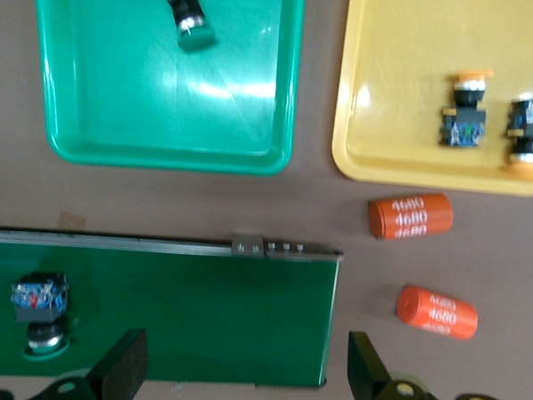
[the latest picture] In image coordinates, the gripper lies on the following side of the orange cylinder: left.
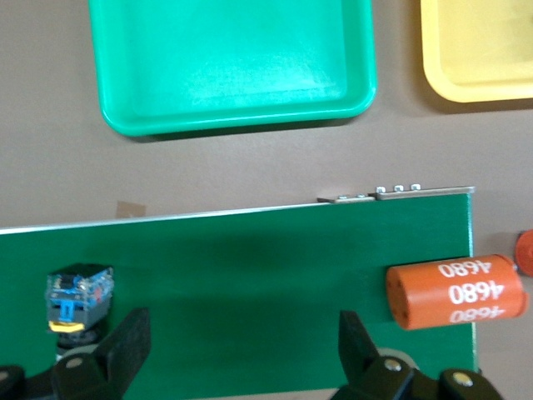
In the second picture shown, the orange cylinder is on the right.
